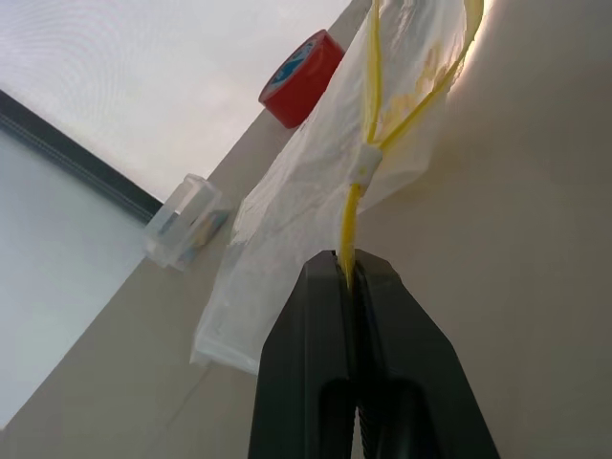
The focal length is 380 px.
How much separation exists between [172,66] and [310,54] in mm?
453

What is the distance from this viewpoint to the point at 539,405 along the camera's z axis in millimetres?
107

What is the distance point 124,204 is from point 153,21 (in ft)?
1.190

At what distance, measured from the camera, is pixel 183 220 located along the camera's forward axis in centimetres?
42.2

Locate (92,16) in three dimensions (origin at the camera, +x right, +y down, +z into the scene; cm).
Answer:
(-38.8, -39.3, 67.7)

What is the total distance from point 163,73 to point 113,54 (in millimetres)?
92

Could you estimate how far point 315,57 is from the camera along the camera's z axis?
415 mm

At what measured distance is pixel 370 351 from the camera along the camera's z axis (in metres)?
0.066

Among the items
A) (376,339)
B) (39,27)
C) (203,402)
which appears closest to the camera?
(376,339)

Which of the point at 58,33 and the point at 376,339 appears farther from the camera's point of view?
the point at 58,33

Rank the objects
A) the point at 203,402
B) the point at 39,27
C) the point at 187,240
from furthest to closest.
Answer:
1. the point at 39,27
2. the point at 187,240
3. the point at 203,402

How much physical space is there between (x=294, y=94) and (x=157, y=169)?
0.497 m

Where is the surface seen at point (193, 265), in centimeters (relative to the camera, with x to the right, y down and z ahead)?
(-12.7, 3.8, 43.0)

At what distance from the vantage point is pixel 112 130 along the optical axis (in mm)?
761

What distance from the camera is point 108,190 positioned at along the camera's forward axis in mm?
777

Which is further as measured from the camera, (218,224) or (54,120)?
(54,120)

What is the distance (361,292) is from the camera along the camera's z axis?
0.247 feet

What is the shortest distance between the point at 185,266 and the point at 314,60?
27.7cm

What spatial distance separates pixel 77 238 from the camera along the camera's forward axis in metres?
0.785

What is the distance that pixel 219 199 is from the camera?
42.1 cm

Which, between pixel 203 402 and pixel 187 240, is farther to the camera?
pixel 187 240

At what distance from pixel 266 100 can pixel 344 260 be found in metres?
0.404

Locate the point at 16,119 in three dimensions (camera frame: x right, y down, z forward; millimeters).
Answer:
(-515, -203, 665)
